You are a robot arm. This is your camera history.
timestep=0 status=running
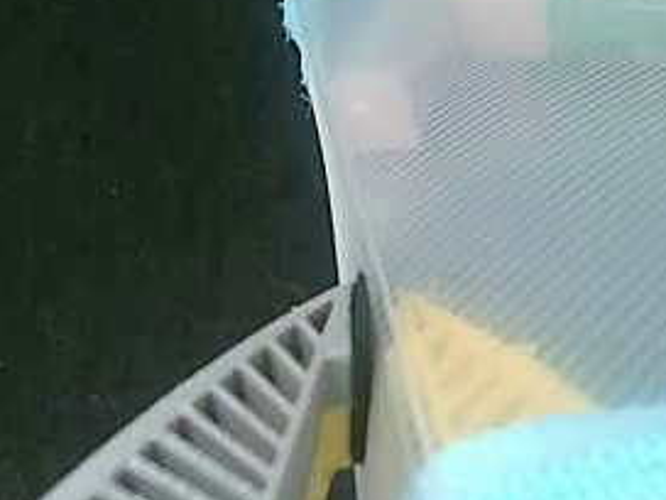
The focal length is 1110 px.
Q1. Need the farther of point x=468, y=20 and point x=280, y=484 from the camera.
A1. point x=468, y=20

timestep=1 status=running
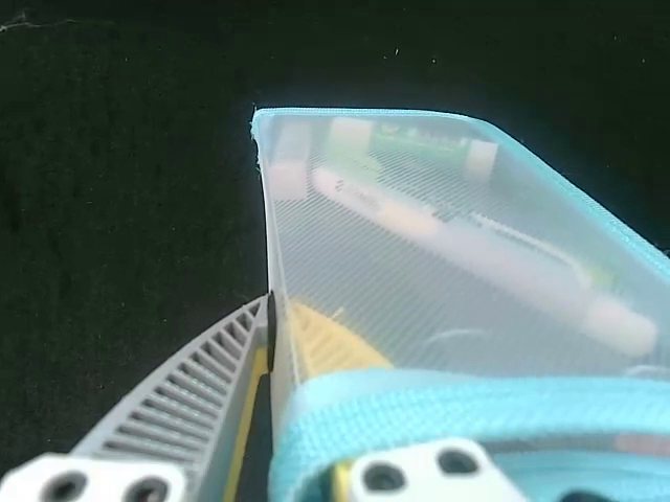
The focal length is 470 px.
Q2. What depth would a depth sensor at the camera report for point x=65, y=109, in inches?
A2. 13.0

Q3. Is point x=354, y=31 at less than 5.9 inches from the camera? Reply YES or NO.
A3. NO.

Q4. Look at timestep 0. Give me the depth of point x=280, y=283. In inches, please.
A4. 12.6

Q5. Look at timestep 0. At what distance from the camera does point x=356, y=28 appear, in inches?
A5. 10.7

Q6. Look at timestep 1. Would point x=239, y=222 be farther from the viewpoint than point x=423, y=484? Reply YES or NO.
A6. YES.

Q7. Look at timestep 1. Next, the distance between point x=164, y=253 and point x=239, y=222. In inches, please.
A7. 2.0

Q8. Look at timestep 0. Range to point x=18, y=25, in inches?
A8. 13.6

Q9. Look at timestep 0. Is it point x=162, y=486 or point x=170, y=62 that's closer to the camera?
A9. point x=162, y=486

